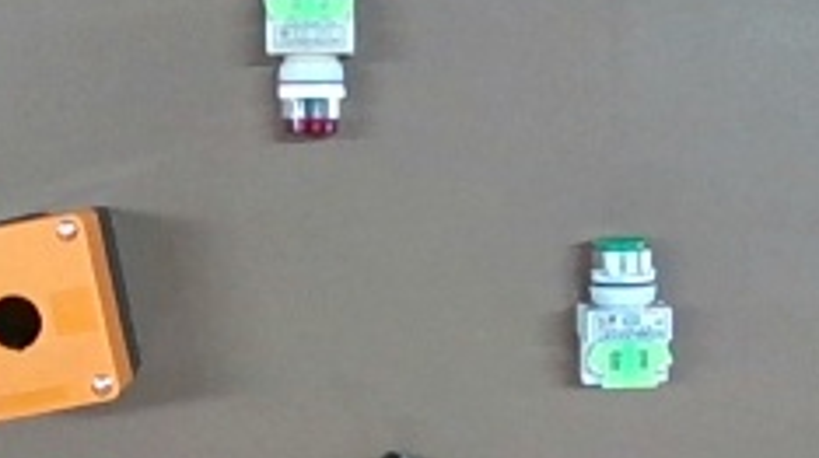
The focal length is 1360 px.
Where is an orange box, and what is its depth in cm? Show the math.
Location: (29, 316)
Opposite edges: (6, 225), (44, 410)
Apparent span = √((44 - 6)² + (410 - 225)²) = 189 px
True span ≈ 7.6 cm
Depth = focal length · true span / apparent span = 1360 · 7.6 / 189 = 54.7 cm
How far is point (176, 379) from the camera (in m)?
0.611
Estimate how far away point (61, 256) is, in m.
0.539
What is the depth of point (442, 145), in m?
0.598
